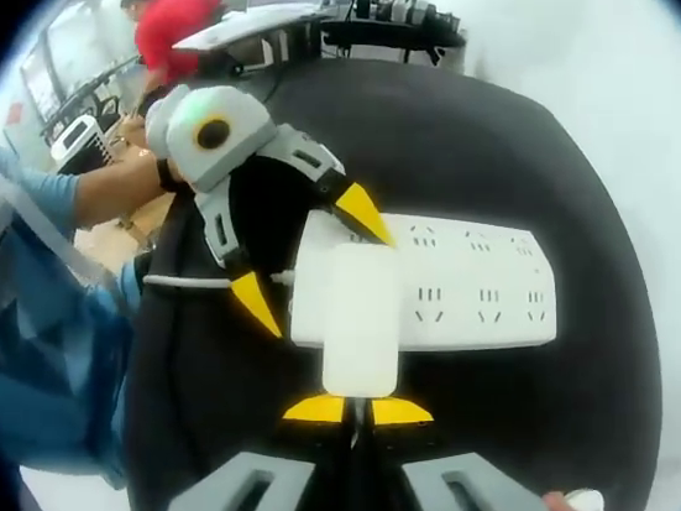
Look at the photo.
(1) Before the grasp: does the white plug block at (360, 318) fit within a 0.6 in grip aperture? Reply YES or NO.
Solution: NO
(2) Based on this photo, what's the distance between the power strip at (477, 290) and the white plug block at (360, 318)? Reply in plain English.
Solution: Somewhere around 4 in.
